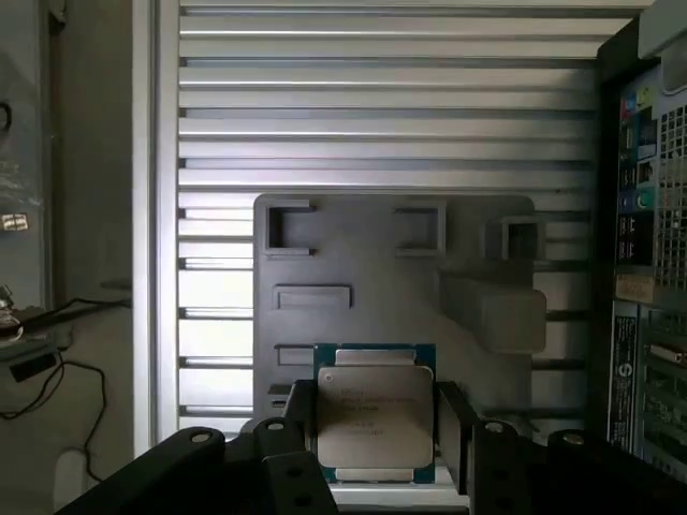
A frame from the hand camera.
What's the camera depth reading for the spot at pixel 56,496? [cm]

117.7 cm

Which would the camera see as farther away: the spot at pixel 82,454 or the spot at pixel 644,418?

The spot at pixel 82,454

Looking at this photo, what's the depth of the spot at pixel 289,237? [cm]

32.7 cm

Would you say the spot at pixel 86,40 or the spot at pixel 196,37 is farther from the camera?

The spot at pixel 86,40

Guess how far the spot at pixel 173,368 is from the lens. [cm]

33.6 cm

